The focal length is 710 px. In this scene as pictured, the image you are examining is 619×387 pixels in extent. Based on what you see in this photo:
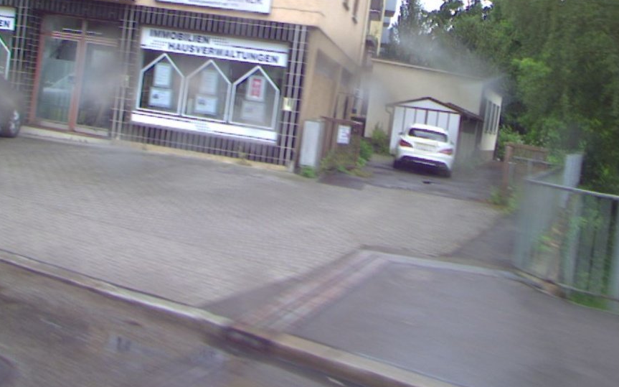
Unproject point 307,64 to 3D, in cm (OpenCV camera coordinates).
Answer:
(-6, -264, 1481)

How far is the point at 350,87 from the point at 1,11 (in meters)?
11.5

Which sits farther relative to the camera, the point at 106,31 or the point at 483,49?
the point at 483,49

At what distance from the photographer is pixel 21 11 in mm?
15626

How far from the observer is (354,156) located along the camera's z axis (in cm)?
2053

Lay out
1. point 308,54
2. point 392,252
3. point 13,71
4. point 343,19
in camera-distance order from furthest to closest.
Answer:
point 343,19 → point 13,71 → point 308,54 → point 392,252

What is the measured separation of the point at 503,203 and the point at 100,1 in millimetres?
9765

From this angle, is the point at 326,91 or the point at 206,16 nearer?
the point at 206,16

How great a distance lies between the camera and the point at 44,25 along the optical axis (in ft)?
53.2

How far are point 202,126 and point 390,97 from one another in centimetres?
1796

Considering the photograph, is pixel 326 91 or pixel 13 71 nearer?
pixel 13 71

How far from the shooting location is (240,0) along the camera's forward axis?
48.2ft

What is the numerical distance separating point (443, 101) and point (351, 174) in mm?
15920

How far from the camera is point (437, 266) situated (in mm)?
7622

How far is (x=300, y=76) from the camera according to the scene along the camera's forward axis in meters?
14.8

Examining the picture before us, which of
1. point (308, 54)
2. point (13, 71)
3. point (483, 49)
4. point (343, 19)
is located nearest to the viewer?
point (308, 54)

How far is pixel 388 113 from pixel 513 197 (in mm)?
17451

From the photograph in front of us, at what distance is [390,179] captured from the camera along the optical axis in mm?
17721

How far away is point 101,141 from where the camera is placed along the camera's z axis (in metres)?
15.6

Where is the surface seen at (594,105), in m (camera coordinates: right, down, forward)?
(11.93, -3.60, 29.93)

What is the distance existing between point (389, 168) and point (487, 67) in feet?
114

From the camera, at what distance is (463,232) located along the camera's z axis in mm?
10722

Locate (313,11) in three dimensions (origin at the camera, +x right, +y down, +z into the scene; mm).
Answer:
(66, -3654, 14576)
